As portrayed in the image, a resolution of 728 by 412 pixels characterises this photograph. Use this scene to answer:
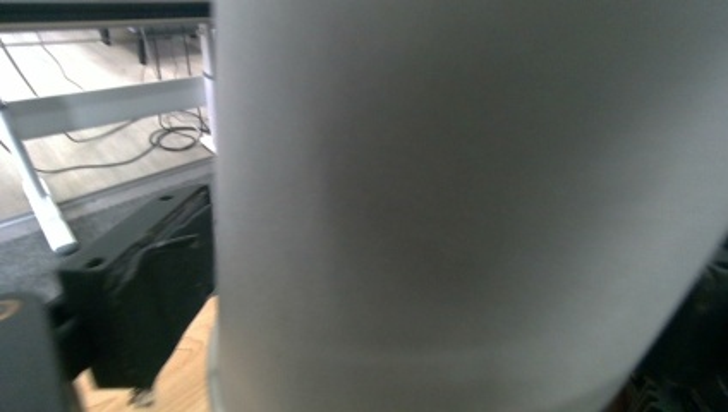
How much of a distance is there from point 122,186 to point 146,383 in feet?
5.882

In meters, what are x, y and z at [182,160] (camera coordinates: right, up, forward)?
(-0.866, 0.219, 1.777)

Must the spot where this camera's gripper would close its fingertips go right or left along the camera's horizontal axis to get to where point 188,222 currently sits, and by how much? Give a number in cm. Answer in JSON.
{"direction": "left", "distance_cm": 4.2}

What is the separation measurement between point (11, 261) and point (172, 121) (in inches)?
42.19

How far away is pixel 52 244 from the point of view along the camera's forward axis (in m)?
1.212

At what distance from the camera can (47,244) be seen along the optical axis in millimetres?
1272

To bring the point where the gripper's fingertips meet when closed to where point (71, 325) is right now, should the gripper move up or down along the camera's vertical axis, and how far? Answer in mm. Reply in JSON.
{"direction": "down", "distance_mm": 25}

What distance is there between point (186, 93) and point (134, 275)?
180.4 centimetres

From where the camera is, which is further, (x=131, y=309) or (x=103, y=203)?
(x=103, y=203)

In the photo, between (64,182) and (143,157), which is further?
(143,157)

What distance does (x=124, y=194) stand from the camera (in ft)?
5.003

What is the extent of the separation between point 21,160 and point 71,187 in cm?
23.9

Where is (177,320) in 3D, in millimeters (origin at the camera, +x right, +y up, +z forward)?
(-38, -23, 76)

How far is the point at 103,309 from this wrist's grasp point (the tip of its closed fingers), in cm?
7.0

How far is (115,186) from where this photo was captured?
1559 millimetres

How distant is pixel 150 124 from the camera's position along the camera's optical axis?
6.589 feet

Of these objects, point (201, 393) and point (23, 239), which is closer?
point (201, 393)

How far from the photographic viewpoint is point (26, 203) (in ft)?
4.592

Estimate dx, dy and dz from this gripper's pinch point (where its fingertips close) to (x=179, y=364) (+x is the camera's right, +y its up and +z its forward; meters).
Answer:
(-0.184, -0.159, 0.251)

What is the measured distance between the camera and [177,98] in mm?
1617

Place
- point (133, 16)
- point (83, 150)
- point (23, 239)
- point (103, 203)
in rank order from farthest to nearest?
1. point (83, 150)
2. point (103, 203)
3. point (23, 239)
4. point (133, 16)

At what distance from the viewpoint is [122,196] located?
1.518 m

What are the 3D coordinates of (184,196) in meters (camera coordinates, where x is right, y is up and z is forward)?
(-0.041, 0.002, 0.085)

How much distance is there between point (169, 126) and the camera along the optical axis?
2005 mm

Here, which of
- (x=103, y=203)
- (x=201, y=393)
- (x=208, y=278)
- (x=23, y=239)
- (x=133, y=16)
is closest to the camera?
(x=208, y=278)

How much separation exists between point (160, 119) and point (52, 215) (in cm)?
89.7
